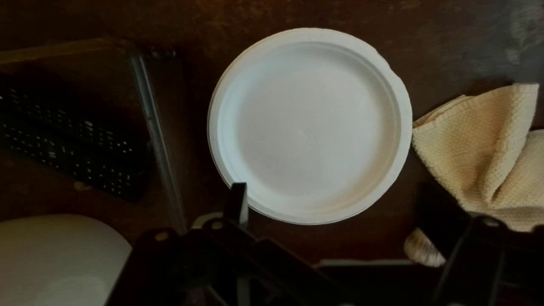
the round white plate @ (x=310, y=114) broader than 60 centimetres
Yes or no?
no

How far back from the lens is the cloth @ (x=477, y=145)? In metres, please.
approx. 0.380 metres

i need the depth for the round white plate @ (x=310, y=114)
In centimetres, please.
approx. 40.1 centimetres

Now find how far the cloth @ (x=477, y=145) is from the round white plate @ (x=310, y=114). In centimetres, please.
approx. 20.5 centimetres

